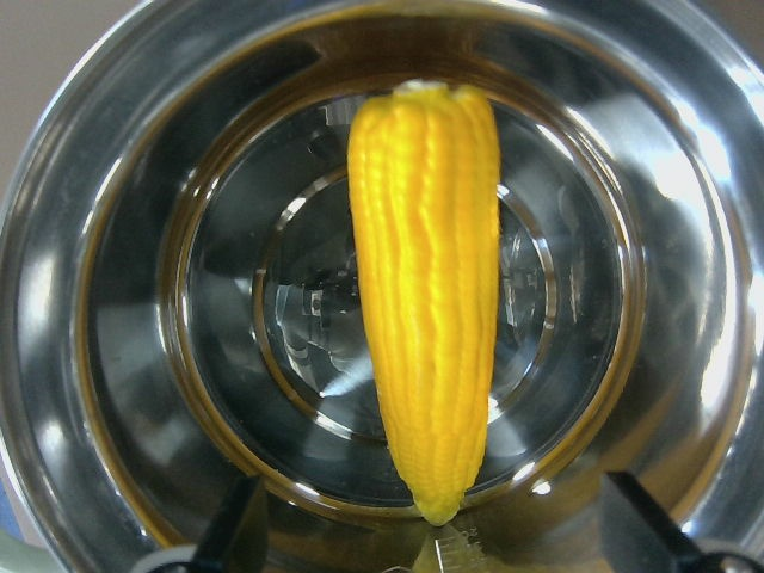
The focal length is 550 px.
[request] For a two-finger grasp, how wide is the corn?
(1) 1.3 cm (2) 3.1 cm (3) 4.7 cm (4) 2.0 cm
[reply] (3)
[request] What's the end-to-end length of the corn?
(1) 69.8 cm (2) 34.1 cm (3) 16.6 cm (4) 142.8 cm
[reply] (3)
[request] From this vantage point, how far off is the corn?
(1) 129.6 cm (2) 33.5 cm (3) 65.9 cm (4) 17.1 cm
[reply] (4)
